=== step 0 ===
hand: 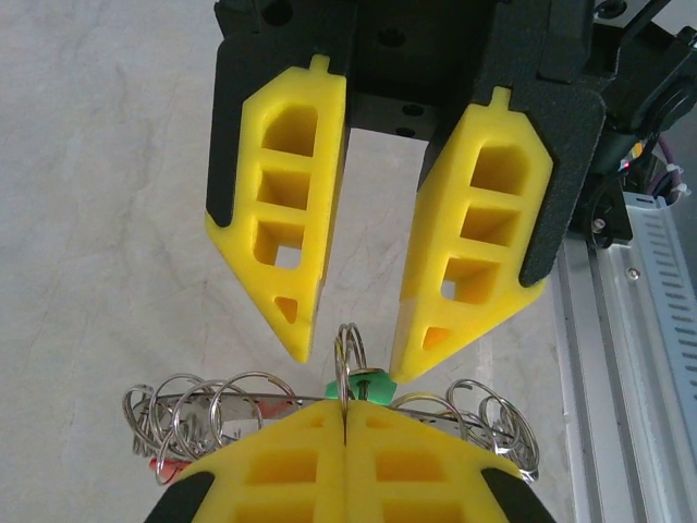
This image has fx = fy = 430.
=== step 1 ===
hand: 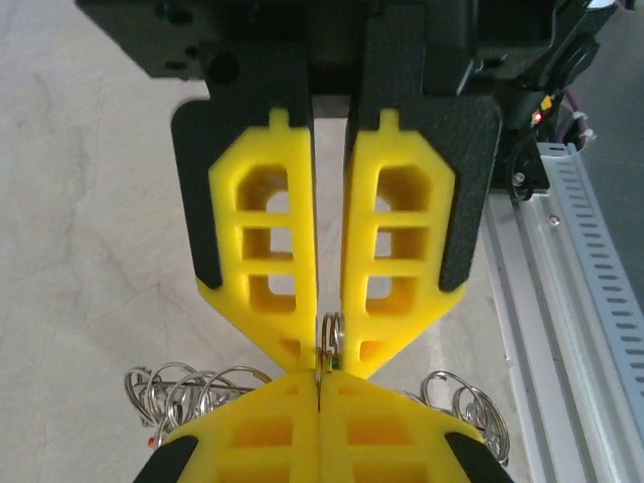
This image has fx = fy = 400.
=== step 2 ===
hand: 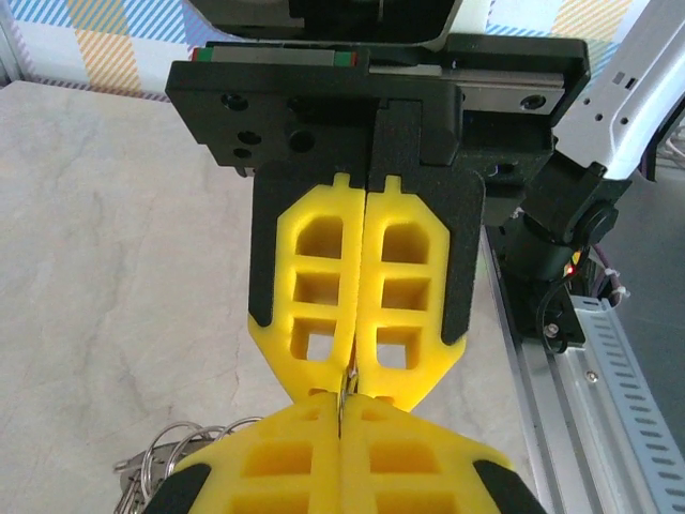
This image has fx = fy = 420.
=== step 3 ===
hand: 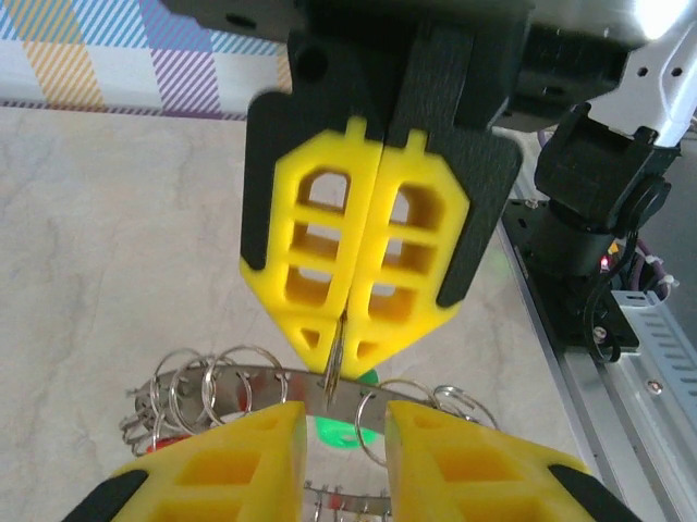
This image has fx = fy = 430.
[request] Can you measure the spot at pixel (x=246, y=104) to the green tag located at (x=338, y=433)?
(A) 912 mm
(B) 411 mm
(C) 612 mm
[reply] C
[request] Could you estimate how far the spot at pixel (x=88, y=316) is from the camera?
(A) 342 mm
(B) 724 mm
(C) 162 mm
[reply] A
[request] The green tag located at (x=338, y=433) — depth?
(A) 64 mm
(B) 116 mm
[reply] B
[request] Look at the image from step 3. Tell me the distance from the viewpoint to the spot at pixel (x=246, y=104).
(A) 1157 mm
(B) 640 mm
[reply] B
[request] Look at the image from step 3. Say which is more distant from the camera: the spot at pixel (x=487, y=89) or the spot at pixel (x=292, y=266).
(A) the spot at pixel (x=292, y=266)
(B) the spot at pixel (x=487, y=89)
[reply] A
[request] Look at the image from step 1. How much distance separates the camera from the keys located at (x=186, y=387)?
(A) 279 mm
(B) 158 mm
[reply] A
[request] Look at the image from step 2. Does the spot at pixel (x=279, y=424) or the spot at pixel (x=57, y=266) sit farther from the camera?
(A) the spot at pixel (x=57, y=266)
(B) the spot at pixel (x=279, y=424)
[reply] A
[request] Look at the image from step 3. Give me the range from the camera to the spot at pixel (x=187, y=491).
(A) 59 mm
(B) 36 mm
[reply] A
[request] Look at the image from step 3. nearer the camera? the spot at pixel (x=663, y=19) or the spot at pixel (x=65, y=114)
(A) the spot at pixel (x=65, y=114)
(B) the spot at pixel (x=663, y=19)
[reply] B
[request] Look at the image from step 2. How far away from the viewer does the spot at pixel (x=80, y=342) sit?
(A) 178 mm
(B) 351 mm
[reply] B
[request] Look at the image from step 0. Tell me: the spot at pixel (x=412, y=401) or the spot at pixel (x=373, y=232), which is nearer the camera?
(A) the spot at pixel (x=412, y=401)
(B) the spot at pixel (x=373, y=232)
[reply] A
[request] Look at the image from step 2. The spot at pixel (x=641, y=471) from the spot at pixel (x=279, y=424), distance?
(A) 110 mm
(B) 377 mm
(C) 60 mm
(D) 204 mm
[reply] B
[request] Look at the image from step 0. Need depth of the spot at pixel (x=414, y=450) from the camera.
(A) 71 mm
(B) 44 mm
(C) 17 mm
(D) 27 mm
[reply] A
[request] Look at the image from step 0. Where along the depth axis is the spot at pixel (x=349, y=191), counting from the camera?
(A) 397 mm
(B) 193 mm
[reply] A
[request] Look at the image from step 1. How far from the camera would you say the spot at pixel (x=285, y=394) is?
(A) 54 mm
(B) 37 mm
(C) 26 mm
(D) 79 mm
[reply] D
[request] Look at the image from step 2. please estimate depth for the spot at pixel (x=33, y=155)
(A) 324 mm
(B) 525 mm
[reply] B
